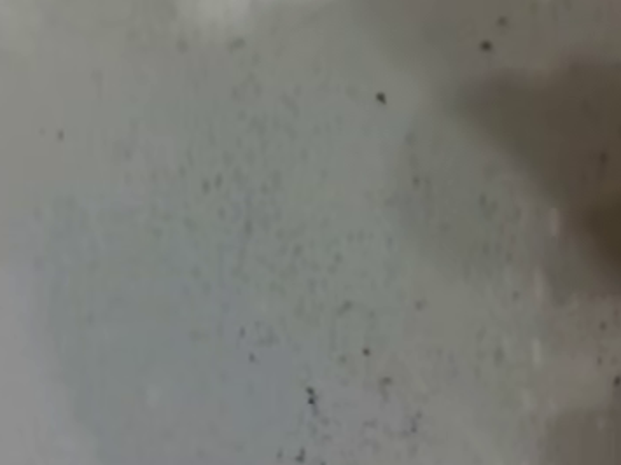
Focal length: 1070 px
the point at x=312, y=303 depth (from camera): 16 centimetres
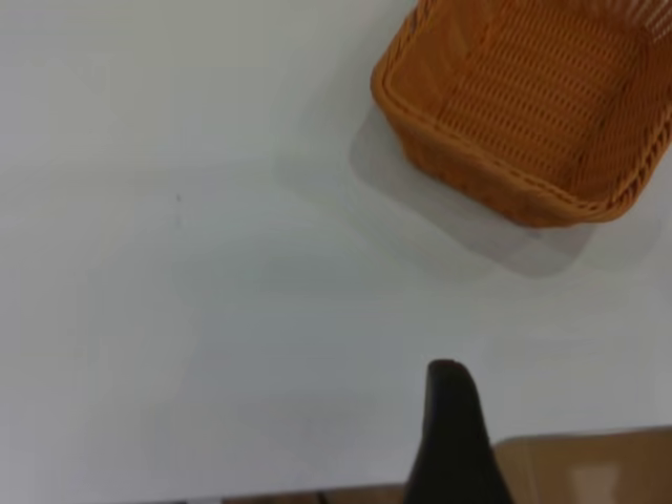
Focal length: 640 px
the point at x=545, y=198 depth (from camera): 42 centimetres
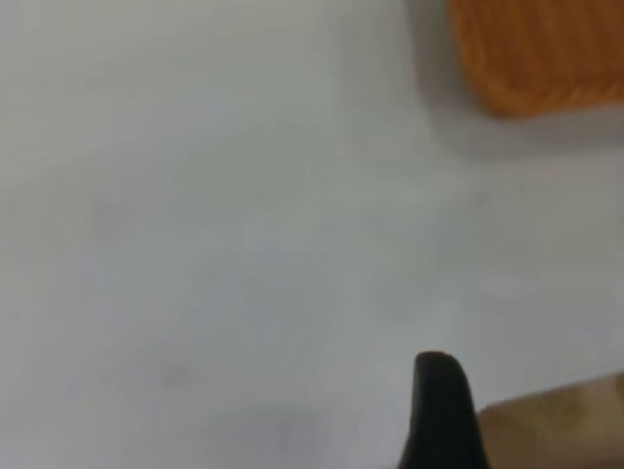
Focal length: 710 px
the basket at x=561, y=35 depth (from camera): 56 centimetres
